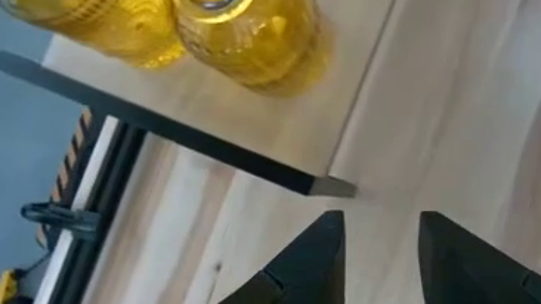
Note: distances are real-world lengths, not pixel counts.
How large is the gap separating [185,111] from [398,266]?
21.7 centimetres

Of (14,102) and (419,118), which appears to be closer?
(419,118)

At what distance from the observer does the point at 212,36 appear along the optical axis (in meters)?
0.195

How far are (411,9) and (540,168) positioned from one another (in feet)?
0.567

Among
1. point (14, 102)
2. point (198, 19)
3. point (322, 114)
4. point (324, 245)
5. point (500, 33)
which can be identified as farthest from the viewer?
point (14, 102)

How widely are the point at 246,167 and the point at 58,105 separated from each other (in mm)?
1426

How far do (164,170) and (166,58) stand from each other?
18.6 centimetres

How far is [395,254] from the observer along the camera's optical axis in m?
0.389

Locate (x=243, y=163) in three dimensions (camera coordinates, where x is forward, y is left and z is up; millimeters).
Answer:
(245, 13, -6)

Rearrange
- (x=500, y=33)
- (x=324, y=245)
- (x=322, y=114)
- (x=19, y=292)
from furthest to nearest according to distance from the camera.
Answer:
(x=19, y=292) > (x=500, y=33) > (x=322, y=114) > (x=324, y=245)

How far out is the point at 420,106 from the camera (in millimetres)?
392

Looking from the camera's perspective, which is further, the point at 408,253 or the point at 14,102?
the point at 14,102

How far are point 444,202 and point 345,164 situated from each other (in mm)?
89

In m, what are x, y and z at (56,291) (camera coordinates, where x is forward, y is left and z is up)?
(0.468, 0.191, -0.127)

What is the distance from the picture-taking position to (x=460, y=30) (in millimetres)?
387

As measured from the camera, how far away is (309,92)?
0.272 metres

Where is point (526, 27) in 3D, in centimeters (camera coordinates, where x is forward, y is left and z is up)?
(36.9, -21.3, 10.4)

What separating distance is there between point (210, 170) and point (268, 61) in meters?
0.246

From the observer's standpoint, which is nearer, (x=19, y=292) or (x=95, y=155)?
(x=95, y=155)

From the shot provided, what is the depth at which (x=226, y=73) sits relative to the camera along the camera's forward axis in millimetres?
223

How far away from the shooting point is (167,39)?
278 millimetres

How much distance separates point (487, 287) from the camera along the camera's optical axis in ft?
0.218

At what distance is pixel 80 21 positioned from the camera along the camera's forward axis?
229 mm
